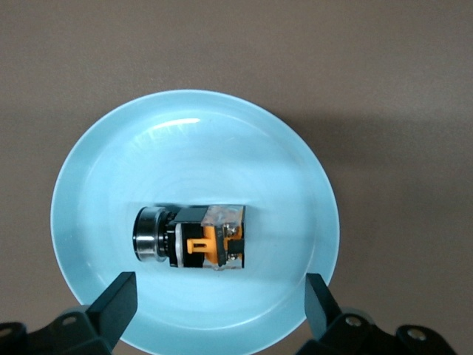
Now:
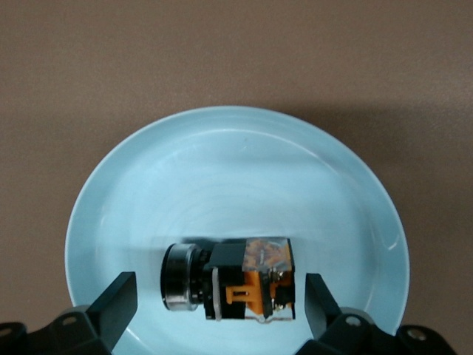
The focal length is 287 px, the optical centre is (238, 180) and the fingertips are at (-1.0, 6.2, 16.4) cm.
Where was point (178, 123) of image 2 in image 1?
[153, 103]
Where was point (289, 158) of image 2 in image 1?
[247, 138]
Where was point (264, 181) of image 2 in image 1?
[225, 157]
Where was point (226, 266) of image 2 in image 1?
[188, 222]
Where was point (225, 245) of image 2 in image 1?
[190, 209]
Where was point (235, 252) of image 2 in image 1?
[197, 213]
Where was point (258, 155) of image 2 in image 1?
[221, 134]
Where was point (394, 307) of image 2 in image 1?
[328, 261]
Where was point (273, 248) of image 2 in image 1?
[230, 211]
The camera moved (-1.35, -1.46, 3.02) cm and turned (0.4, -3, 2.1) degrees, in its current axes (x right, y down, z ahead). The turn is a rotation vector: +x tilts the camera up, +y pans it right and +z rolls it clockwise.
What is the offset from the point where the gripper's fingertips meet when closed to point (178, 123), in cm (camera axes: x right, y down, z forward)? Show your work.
In image 1: (153, 103)
Lens distortion: small
Without the rotation = (153, 103) rotated by (-0.4, 3, -2.1) degrees = (167, 109)
Parallax in y = 109 − 123 = -14 px
Pixels from centre = 109 − 180 = -71 px
Depth = (focal length × move down − pixels from centre × move ahead) ÷ parallax = (287 × (-1.46) − (-71) × 3.02) ÷ (-14) = (-419.02 − (-214.42)) ÷ (-14) = -204.6 ÷ (-14) = 14.6 cm
Right of the camera = (x − centre x) × depth ÷ focal length = (178 − 238) × 14.6 ÷ 287 = -3.1 cm
Down from the camera = (y − centre y) × depth ÷ focal length = (123 − 180) × 14.6 ÷ 287 = -2.9 cm
Offset = (right, down, depth) − fingertips = (-3.1, -2.9, 14.6) − (-1.0, 6.2, 16.4) = (-2.1, -9.1, -1.8) cm
Between the fingers? no
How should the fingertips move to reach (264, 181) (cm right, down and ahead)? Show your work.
In image 1: (225, 157)
Lens distortion: small
Without the rotation = (225, 157) rotated by (-0.4, 3, -2.1) degrees = (239, 159)
Parallax in x = 239 − 264 = -25 px
Pixels from centre = 239 − 238 = 1 px
Depth = (focal length × move right − pixels from centre × move ahead) ÷ parallax = (287 × (-1.35) − 1 × 3.02) ÷ (-25) = (-387.45 − 3.02) ÷ (-25) = -390.47 ÷ (-25) = 15.6 cm
Right of the camera = (x − centre x) × depth ÷ focal length = (264 − 238) × 15.6 ÷ 287 = 1.4 cm
Down from the camera = (y − centre y) × depth ÷ focal length = (181 − 180) × 15.6 ÷ 287 = 0.1 cm
Offset = (right, down, depth) − fingertips = (1.4, 0.1, 15.6) − (-1.0, 6.2, 16.4) = (2.4, -6.1, -0.8) cm
Between the fingers? no
